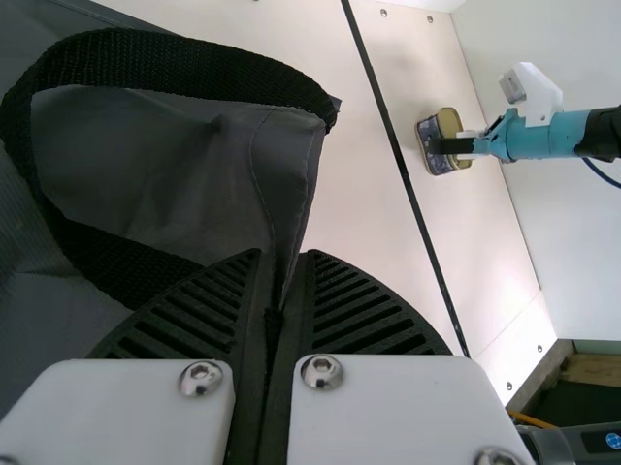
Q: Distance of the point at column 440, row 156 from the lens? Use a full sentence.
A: The estimated depth of the point at column 440, row 156 from the camera is 0.592 m.
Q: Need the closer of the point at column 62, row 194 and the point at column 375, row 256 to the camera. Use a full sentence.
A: Looking at the point at column 62, row 194 and the point at column 375, row 256, what sits nearer the lens is the point at column 62, row 194.
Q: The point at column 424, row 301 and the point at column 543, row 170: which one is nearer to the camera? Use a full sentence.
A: Of the point at column 424, row 301 and the point at column 543, row 170, nearest the camera position is the point at column 424, row 301.
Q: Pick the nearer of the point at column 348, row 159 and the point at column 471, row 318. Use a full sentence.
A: In this photo, of the point at column 348, row 159 and the point at column 471, row 318, the one closer to the camera is the point at column 348, row 159.
